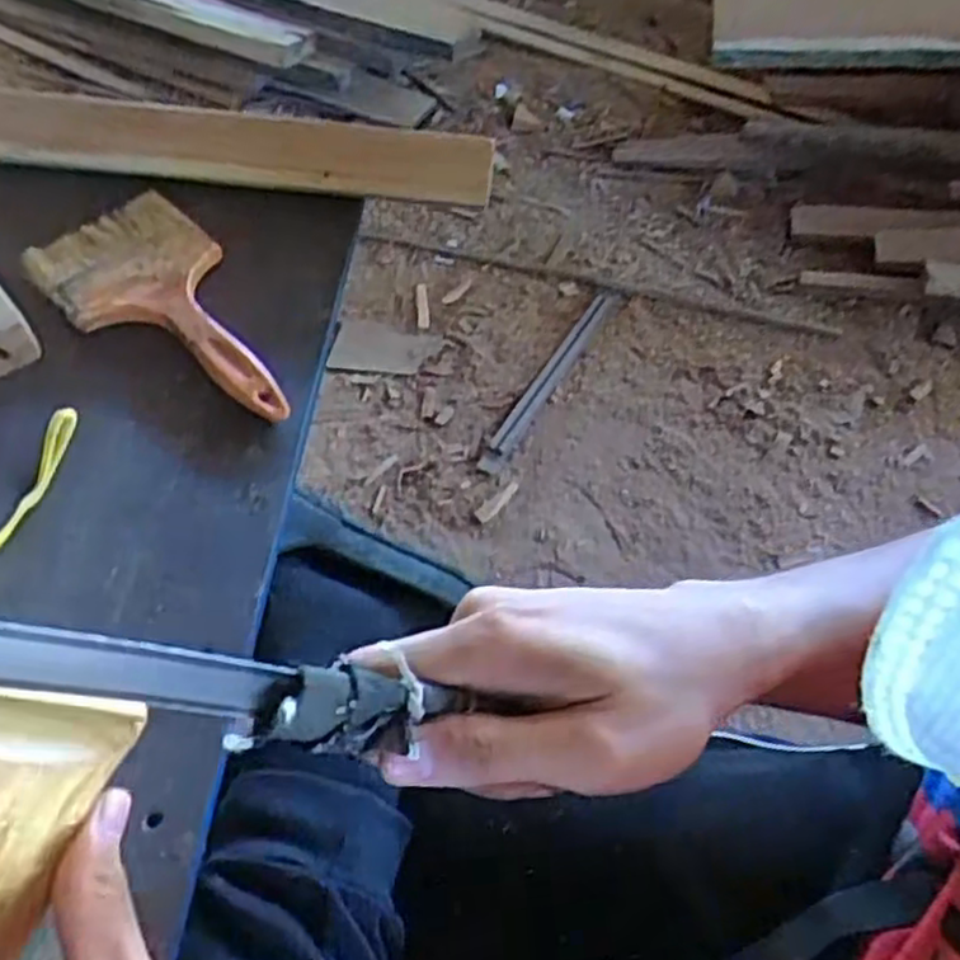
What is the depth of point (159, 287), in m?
0.49
